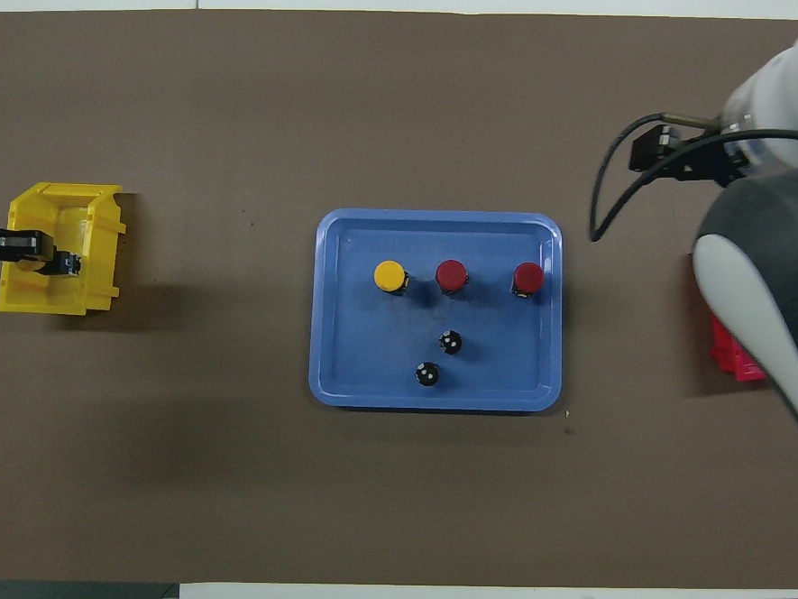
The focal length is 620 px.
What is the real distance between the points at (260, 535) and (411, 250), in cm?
42.8
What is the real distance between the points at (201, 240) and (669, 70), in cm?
70.6
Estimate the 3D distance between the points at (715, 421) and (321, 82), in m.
0.726
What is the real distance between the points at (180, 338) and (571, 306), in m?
0.536
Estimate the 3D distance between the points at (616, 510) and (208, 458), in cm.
54.7
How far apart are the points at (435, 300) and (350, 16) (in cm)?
43.0
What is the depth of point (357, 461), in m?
0.830
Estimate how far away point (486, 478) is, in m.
0.824
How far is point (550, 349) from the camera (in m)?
0.828
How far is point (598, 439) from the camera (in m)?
0.834
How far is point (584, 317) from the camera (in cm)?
85.2
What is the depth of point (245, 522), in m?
0.819
